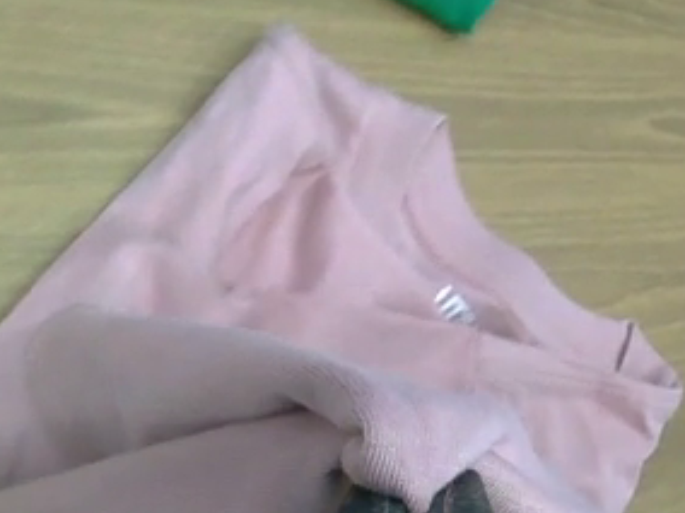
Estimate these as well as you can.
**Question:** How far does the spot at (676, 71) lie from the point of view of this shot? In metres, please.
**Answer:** 0.459 m

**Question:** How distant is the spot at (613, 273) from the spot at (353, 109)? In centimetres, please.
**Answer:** 14.1 cm

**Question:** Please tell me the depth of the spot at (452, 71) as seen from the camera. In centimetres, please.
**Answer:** 40.2 cm

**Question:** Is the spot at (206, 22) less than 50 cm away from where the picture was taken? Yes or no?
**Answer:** yes

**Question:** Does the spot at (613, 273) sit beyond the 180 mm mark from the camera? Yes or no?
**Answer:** yes

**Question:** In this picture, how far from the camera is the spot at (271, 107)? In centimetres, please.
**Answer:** 35.2 cm

